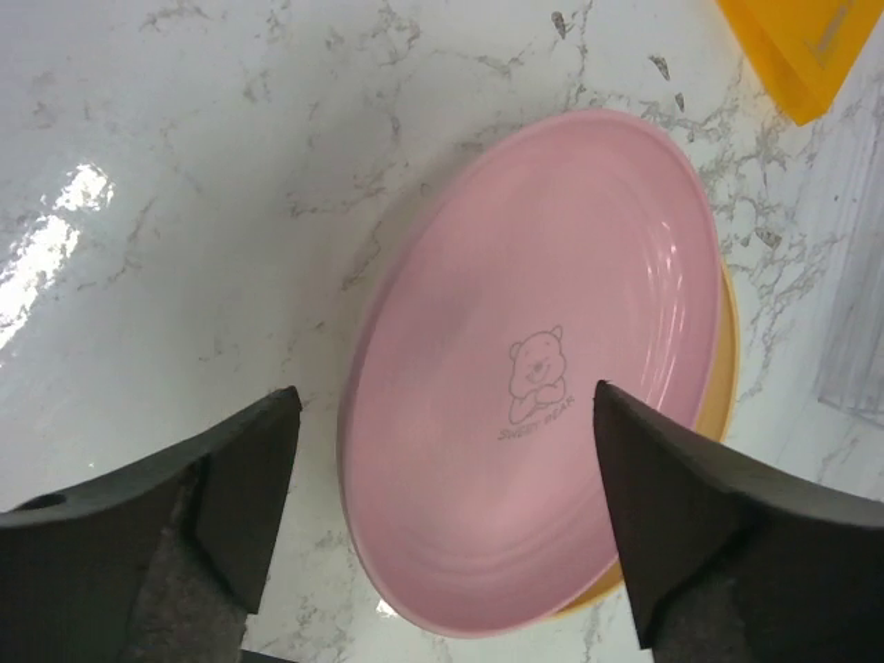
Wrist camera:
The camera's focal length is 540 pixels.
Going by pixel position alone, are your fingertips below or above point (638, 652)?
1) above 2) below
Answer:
1
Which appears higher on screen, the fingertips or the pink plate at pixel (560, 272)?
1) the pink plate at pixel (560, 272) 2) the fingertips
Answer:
1
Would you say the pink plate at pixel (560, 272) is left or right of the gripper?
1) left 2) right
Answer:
2
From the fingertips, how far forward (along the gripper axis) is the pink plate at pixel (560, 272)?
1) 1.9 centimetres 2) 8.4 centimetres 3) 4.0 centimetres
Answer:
2
